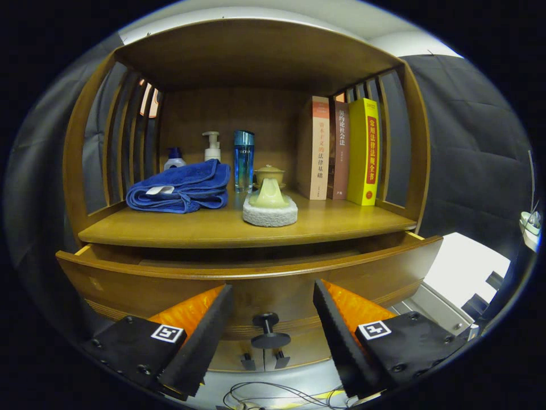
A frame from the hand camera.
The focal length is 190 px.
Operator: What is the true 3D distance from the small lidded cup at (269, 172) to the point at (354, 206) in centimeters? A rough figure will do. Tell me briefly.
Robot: Straight line: 22 centimetres.
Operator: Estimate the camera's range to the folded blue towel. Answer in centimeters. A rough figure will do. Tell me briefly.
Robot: 29 centimetres from the camera.
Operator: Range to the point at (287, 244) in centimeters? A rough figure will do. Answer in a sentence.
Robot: The depth is 21 centimetres.
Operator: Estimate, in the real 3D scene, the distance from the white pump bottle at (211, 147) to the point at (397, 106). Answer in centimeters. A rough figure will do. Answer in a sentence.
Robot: The distance is about 93 centimetres.
